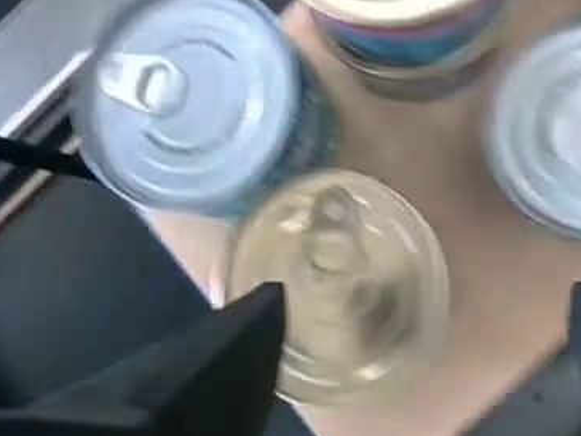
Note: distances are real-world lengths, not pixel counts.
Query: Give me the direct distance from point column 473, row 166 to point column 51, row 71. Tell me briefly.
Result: Around 145.4cm, point to point.
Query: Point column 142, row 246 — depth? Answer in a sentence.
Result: Point column 142, row 246 sits about 32.9cm away.
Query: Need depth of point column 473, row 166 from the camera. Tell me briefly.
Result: 21.2cm from the camera.
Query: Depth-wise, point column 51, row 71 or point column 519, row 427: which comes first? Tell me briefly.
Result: Going with point column 519, row 427.
